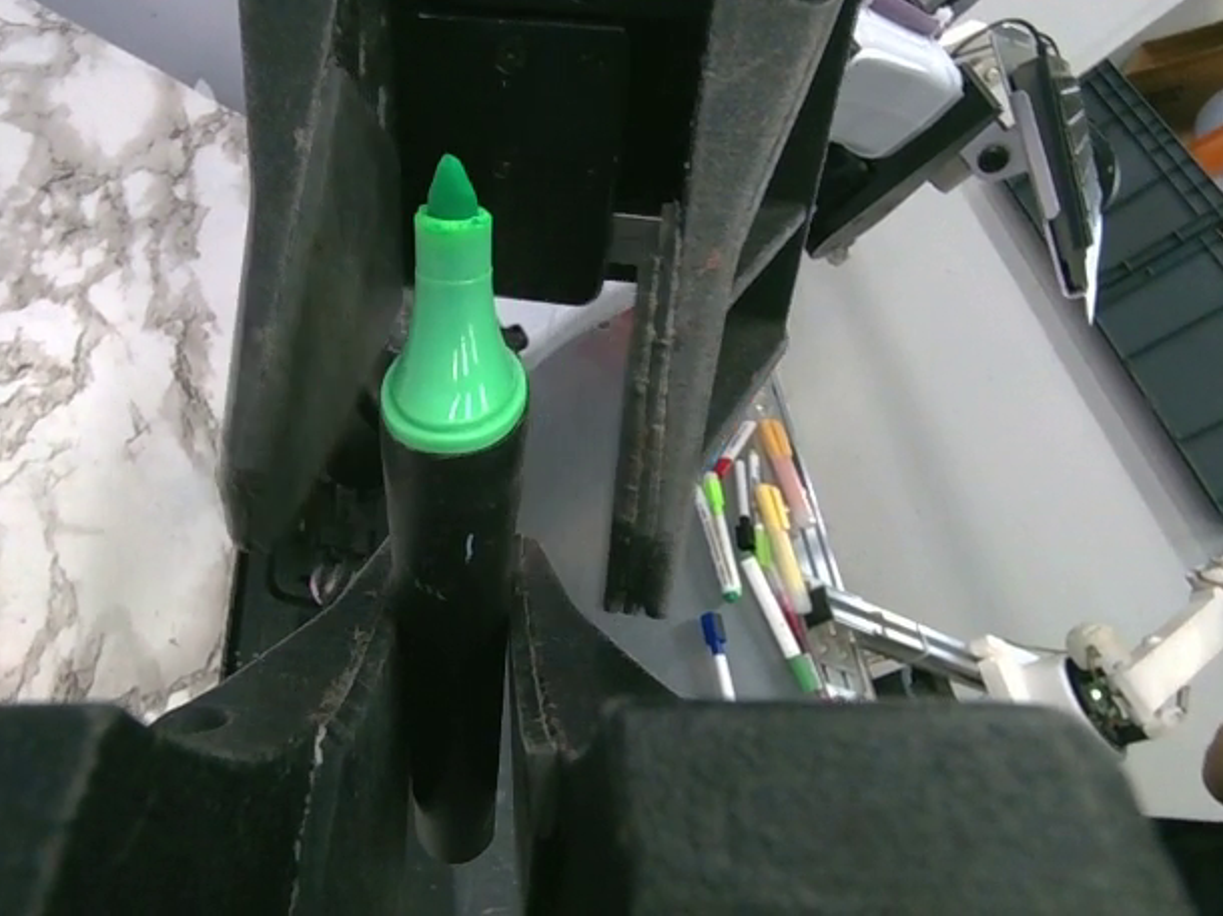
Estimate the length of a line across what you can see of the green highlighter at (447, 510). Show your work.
True size ≈ 1.4 cm
Edge pixels: (389, 510), (516, 510)
Size in the image = 516 − 389 = 127 px
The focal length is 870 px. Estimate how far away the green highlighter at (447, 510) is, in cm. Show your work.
Depth = focal length × true size / size in the image = 870 × 1.4 / 127 = 9.6 cm
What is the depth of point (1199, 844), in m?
0.80
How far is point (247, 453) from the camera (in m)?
0.10
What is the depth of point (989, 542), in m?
2.24
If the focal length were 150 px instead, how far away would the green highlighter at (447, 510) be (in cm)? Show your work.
Depth = focal length × true size / size in the image = 150 × 1.4 / 127 = 1.7 cm
